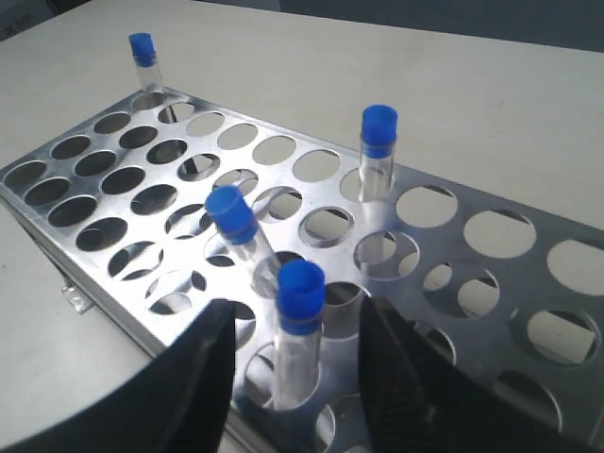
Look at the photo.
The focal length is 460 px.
Calculate the distance from the surface at (502,377) to the surface at (416,68).
A: 342 millimeters B: 608 millimeters C: 193 millimeters
A: 342 millimeters

Estimate depth: the surface at (502,377).
A: 120 millimeters B: 60 millimeters
A: 120 millimeters

What is the depth value of the surface at (41,306)?
A: 583 millimeters B: 2424 millimeters C: 286 millimeters D: 1188 millimeters
C: 286 millimeters

Is the surface at (583,47) in front of the surface at (473,304), as seen from the camera?
A: Yes B: No
B: No

Estimate the real-world distance between the surface at (41,306) and the surface at (473,304).
A: 928 millimeters B: 249 millimeters C: 480 millimeters
B: 249 millimeters

Give me the depth of the surface at (454,52).
A: 422 millimeters B: 836 millimeters C: 107 millimeters D: 213 millimeters
A: 422 millimeters

Estimate the true distance between the surface at (421,269) and the surface at (583,47).
A: 382 millimeters B: 223 millimeters C: 1126 millimeters D: 656 millimeters
D: 656 millimeters

Which is closer to where the photo was taken from, the surface at (416,68) or the surface at (421,269)?
A: the surface at (416,68) B: the surface at (421,269)
B: the surface at (421,269)

